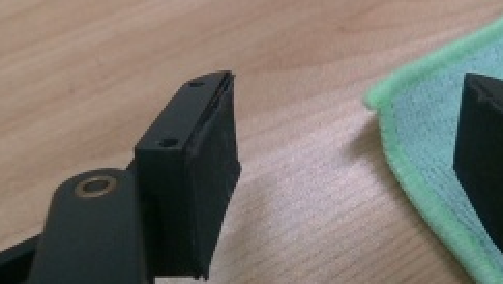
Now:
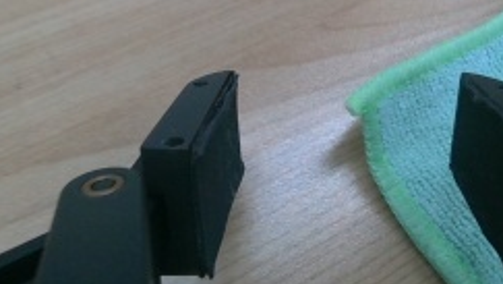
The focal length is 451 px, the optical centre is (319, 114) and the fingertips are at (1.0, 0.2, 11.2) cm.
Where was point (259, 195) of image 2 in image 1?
[286, 184]
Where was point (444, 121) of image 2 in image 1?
[454, 114]
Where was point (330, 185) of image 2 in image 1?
[350, 174]
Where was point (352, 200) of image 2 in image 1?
[371, 187]
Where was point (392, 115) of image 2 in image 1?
[405, 109]
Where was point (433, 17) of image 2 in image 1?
[444, 18]
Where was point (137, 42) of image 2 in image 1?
[174, 49]
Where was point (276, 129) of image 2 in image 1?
[300, 124]
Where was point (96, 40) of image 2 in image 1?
[137, 48]
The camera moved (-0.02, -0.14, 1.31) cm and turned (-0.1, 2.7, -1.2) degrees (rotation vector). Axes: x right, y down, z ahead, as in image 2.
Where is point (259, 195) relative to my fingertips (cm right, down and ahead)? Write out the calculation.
Match in image 1: (286, 184)
Lens distortion: small
Without the rotation = (286, 184) rotated by (0.1, -2.7, 1.2) degrees = (263, 183)
Shift in y = 183 - 195 = -12 px
Pixels from centre = 183 - 114 = 69 px
Depth = (focal length · move down - pixels from centre · move ahead) / shift = (451 · (-0.14) - 69 · 1.31) / (-12) = (-63.14 - 90.39) / (-12) = -153.53 / (-12) = 12.8 cm
Right of the camera = (x - centre x) · depth / focal length = (259 - 319) · 12.8 / 451 = -1.7 cm
Down from the camera = (y - centre y) · depth / focal length = (195 - 114) · 12.8 / 451 = 2.3 cm
Offset = (right, down, depth) - fingertips = (-1.7, 2.3, 12.8) - (1.0, 0.2, 11.2) = (-2.7, 2.1, 1.6) cm
Is that point where the fingertips would close? no
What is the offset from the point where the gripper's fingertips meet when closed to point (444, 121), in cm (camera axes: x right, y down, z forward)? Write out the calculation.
Match in image 1: (454, 114)
Lens distortion: small
Without the rotation = (454, 114) rotated by (0.1, -2.7, 1.2) degrees = (431, 116)
Shift in x = 431 - 444 = -13 px
Pixels from centre = 431 - 319 = 112 px
Depth = (focal length · move right - pixels from centre · move ahead) / shift = (451 · (-0.02) - 112 · 1.31) / (-13) = (-9.02 - 146.72) / (-13) = -155.74 / (-13) = 12.0 cm
Right of the camera = (x - centre x) · depth / focal length = (444 - 319) · 12.0 / 451 = 3.3 cm
Down from the camera = (y - centre y) · depth / focal length = (121 - 114) · 12.0 / 451 = 0.2 cm
Offset = (right, down, depth) - fingertips = (3.3, 0.2, 12.0) - (1.0, 0.2, 11.2) = (2.3, 0.0, 0.8) cm
Is that point where the fingertips would close? maybe
